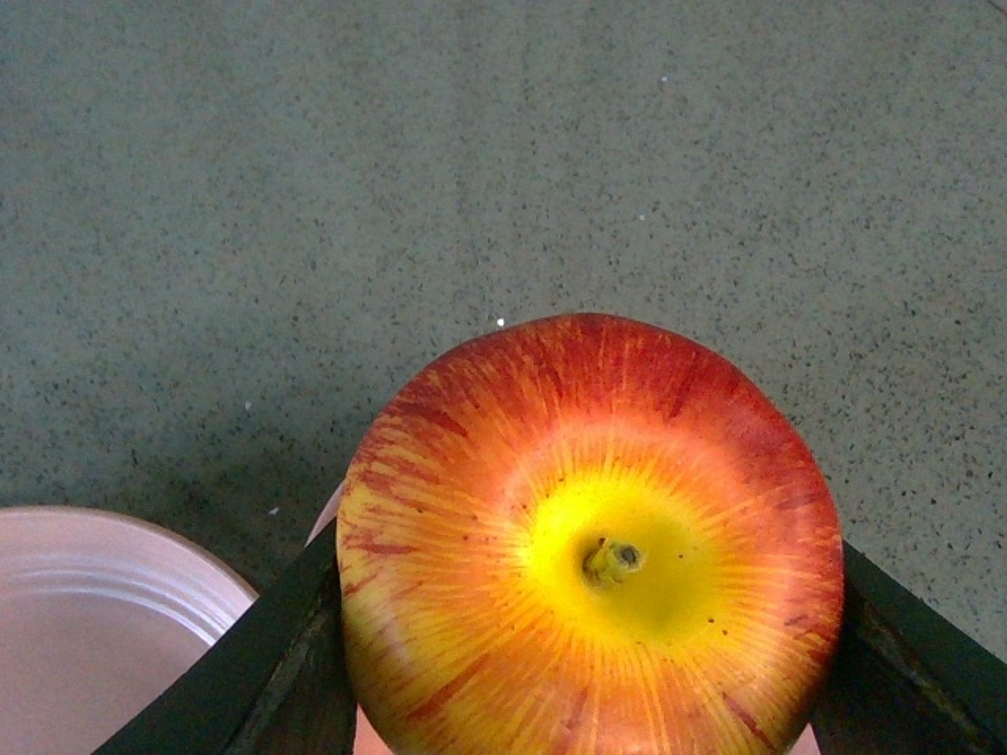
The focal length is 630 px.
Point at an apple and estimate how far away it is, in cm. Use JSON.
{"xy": [589, 543], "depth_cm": 7.7}
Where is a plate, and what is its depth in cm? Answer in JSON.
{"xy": [114, 604], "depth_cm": 19.1}
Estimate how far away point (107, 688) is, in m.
0.18
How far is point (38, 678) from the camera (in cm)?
18.6
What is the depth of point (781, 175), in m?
0.32
